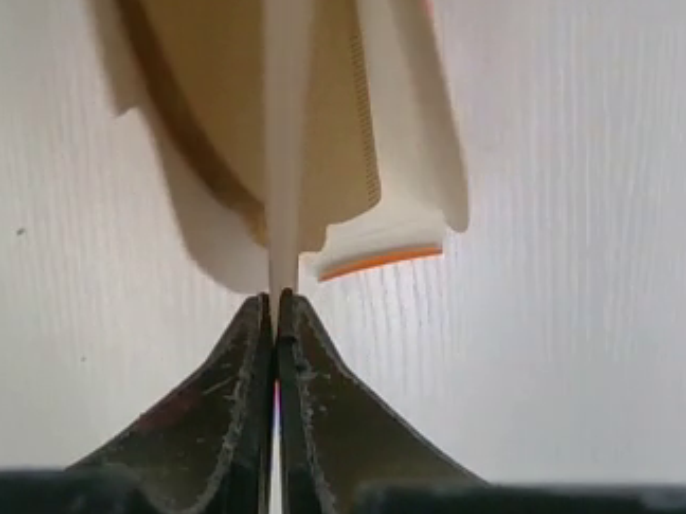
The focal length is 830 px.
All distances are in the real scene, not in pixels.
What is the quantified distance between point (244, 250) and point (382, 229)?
49 millimetres

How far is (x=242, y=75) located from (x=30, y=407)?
143 mm

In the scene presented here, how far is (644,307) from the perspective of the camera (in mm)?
319

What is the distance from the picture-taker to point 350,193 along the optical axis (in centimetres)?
28.1

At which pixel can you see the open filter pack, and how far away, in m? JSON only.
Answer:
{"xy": [416, 108], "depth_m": 0.281}

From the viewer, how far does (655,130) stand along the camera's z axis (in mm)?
298

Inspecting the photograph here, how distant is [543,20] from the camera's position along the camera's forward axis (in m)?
0.28

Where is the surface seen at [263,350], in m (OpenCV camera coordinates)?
(-0.011, 0.013, 0.114)

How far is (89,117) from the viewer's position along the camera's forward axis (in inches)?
10.38

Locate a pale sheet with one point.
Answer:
(282, 66)

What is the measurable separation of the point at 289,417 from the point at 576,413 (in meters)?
0.26

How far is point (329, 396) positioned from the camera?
0.10 meters

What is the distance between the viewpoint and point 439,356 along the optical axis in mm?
311

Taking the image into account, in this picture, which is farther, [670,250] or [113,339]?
[670,250]

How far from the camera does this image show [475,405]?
12.57 inches

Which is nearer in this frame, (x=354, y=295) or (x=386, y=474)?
(x=386, y=474)

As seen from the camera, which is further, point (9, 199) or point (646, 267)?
point (646, 267)

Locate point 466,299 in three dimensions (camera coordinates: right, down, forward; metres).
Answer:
(0.045, 0.015, 0.305)

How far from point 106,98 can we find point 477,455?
0.626 ft
